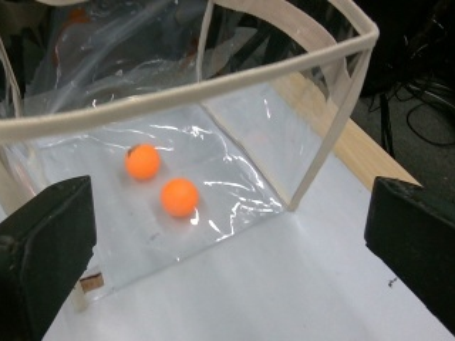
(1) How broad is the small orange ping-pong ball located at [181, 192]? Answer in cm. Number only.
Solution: 4
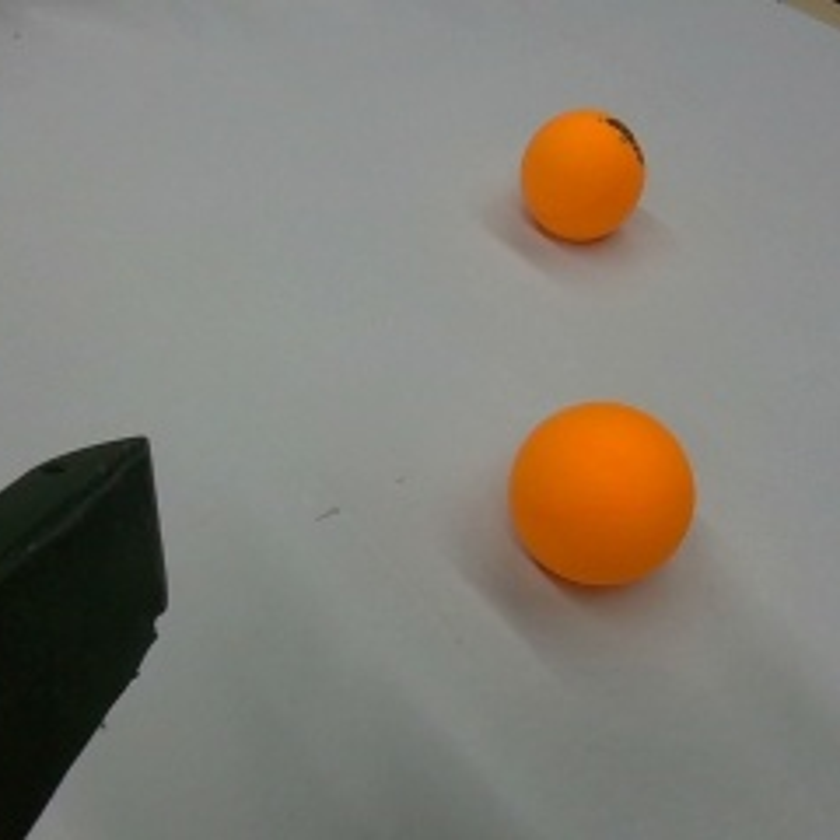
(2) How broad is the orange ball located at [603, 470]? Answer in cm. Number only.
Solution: 4
